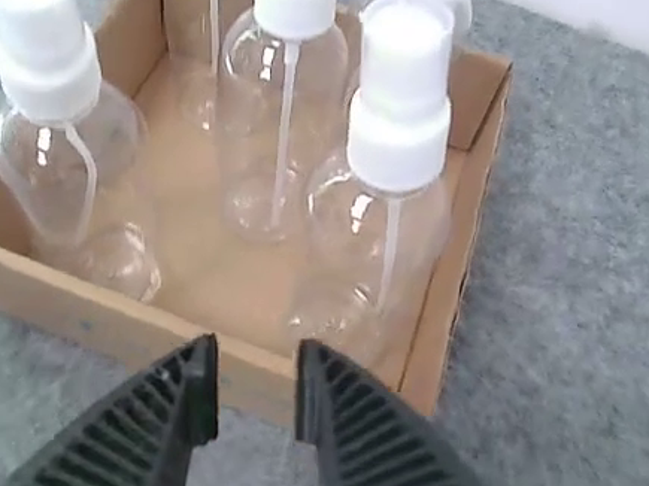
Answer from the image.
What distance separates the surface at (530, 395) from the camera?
26.0 cm
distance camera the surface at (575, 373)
26.8 cm
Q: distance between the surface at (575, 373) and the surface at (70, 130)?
20.7 cm
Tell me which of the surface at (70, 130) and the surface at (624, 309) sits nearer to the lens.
the surface at (70, 130)
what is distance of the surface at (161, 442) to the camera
9.9 cm
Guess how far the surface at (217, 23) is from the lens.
26.2 cm
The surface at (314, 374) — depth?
12.1 cm
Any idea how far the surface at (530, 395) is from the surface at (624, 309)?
6.2 cm
